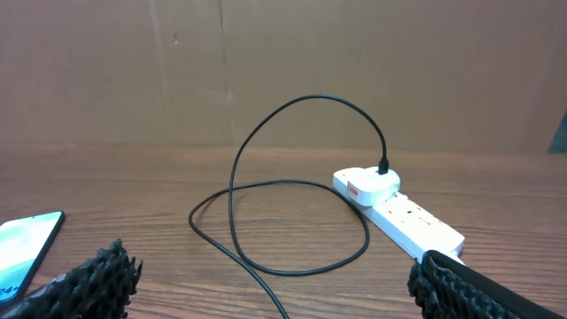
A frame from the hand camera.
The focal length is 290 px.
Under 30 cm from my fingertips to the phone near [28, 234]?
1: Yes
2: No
2
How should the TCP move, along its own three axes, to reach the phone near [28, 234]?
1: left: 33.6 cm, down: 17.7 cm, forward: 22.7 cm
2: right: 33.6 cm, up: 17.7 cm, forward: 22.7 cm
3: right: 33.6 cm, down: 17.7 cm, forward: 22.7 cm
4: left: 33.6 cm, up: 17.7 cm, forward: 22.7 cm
1
